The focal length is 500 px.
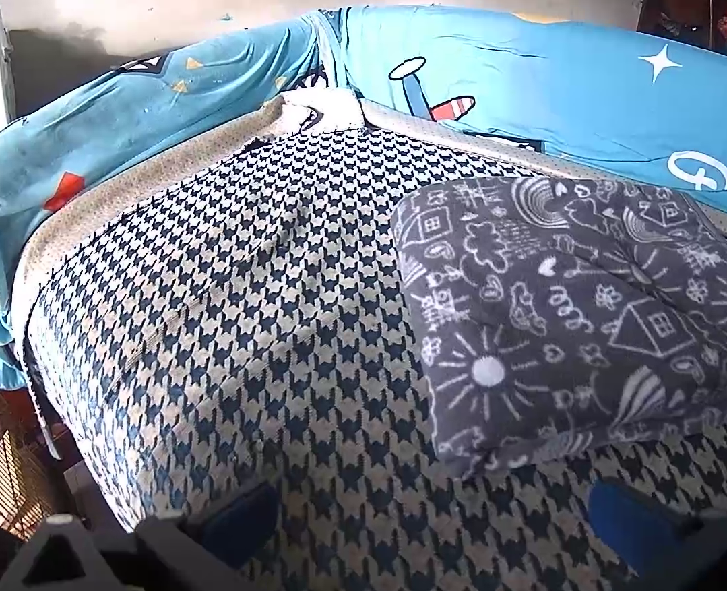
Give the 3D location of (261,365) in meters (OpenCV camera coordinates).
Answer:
(-0.071, 0.047, 0.341)

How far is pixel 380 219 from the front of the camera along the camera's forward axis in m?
0.489

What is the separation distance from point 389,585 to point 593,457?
0.138 metres

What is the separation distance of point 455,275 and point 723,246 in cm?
18.7

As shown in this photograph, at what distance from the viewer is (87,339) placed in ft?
1.317

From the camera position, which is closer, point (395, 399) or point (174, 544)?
point (174, 544)

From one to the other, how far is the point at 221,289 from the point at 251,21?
2.729 ft

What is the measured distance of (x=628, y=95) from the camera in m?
0.471

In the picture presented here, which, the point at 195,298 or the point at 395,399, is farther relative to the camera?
the point at 195,298

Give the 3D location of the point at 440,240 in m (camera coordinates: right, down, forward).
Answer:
(0.048, -0.035, 0.314)

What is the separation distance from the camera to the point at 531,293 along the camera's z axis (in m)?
0.282

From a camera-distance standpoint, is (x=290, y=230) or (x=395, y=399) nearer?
(x=395, y=399)

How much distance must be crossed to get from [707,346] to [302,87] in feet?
2.226

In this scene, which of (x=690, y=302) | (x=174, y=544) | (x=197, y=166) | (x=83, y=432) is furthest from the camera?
(x=197, y=166)

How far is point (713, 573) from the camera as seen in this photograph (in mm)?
60

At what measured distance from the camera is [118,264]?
474 millimetres

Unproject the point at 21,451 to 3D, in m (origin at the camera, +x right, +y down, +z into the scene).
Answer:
(-0.500, 0.195, 0.570)

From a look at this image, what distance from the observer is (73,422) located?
379 millimetres

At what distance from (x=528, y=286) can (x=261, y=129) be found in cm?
54.9

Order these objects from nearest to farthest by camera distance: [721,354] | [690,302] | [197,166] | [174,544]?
[174,544], [721,354], [690,302], [197,166]

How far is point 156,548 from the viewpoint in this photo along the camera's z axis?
7.9 centimetres

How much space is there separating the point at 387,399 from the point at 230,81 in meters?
0.537

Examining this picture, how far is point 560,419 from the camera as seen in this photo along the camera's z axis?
0.223 m
